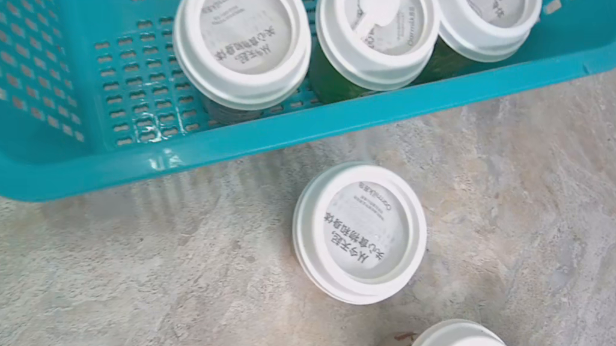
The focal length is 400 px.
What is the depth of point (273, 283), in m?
0.268
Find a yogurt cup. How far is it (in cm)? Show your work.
Position in the image: (357, 219)
Opposite edges: (292, 233), (426, 233)
Span in pixels = 426 − 292 = 134 px
Actual span ≈ 7.0 cm
Depth = focal length × actual span / span in pixels = 400 × 7.0 / 134 = 20.9 cm
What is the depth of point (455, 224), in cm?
30.0
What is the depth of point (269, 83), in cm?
20.6
